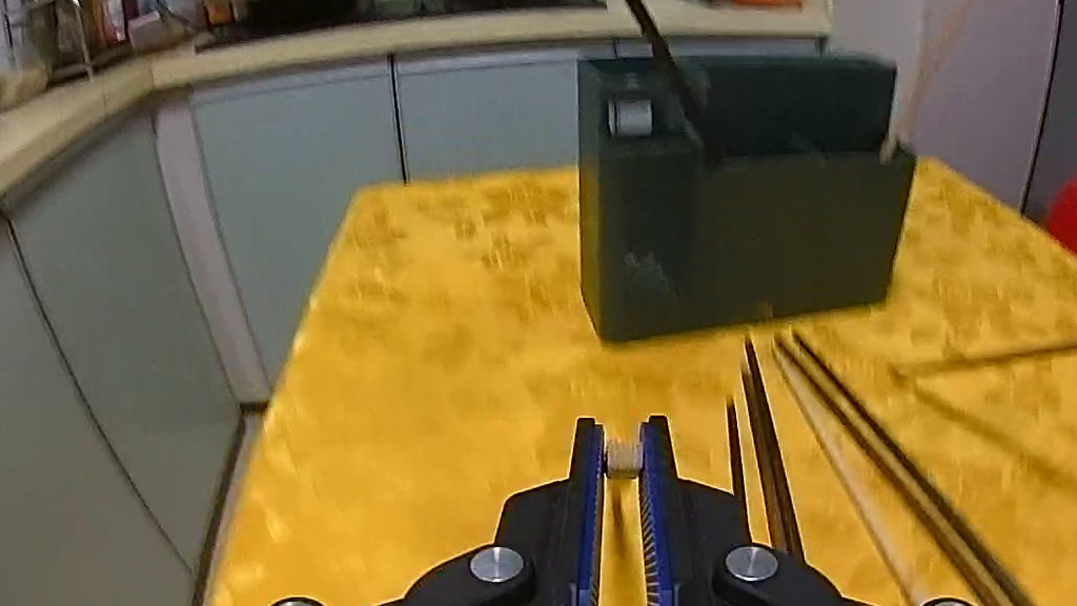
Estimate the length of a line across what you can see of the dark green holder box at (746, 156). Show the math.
Real size ≈ 16.4 cm
Endpoints: (745, 58), (749, 322)
Size in pixels = √((749 - 745)² + (322 - 58)²) = 264 px
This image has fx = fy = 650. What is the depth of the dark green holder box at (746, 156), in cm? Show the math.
Depth = focal length · real size / size in pixels = 650 · 16.4 / 264 = 40.4 cm
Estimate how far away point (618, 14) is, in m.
1.004
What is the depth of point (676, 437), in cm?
32.6
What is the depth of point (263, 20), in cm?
105.9
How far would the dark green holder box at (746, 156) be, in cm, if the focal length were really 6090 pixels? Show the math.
Depth = focal length · real size / size in pixels = 6090 · 16.4 / 264 = 378.3 cm
